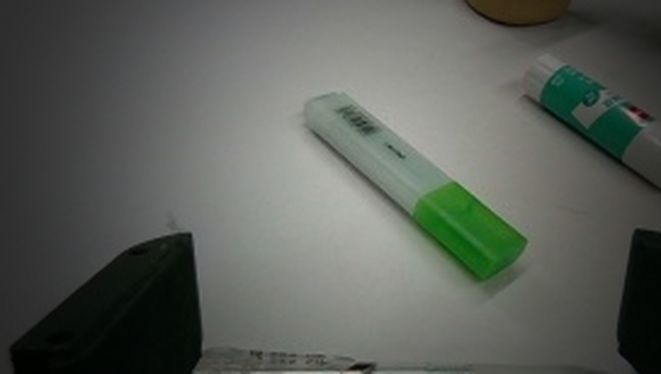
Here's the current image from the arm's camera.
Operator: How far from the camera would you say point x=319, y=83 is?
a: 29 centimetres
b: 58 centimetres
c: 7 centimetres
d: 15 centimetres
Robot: a
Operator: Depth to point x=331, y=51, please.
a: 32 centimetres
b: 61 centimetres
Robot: a
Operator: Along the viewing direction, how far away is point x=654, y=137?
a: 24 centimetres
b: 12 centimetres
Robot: a
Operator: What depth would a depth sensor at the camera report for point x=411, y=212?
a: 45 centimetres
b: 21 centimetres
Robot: b
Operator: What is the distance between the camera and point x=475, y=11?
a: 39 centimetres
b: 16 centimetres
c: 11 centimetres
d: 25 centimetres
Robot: a
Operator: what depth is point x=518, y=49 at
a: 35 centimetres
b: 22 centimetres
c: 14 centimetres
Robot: a
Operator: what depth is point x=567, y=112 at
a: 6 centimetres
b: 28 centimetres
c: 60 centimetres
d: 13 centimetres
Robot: b
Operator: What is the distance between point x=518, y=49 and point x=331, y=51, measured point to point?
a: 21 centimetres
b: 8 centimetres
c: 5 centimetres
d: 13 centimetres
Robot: d
